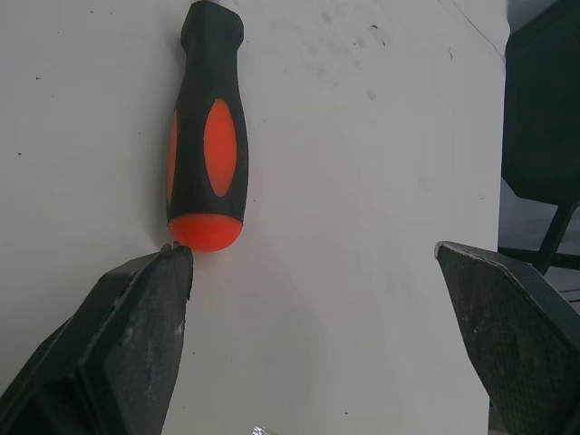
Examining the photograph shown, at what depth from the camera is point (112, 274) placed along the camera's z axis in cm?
7.1

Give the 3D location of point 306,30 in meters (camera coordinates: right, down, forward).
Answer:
(0.009, -0.100, 0.188)

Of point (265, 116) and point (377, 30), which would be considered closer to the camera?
point (265, 116)

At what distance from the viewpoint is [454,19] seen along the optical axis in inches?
11.50

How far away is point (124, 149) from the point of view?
122 millimetres

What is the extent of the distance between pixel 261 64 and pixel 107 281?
0.424 ft

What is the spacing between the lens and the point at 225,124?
129 millimetres

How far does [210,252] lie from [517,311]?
0.095 m

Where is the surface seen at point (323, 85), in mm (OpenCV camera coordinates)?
(17, -70, 186)

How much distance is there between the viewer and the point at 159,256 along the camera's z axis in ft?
0.265

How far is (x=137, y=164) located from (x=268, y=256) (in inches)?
2.31

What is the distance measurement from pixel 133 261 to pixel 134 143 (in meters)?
0.061

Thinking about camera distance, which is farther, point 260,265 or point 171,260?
point 260,265

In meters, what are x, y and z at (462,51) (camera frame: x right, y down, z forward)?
(0.139, -0.135, 0.284)

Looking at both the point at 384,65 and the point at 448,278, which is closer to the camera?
the point at 448,278

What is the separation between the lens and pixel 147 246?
0.116 meters

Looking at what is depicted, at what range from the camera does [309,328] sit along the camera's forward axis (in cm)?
14.3

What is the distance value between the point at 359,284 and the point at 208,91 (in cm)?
10.4

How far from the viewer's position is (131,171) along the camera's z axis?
12.1cm

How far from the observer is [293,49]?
180mm

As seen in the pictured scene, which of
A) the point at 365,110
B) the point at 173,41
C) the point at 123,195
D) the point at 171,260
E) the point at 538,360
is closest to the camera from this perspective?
the point at 538,360

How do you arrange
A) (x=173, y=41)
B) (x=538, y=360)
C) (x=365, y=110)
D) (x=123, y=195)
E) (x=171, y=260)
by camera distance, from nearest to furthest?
1. (x=538, y=360)
2. (x=171, y=260)
3. (x=123, y=195)
4. (x=173, y=41)
5. (x=365, y=110)

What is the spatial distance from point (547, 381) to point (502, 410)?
1.7cm
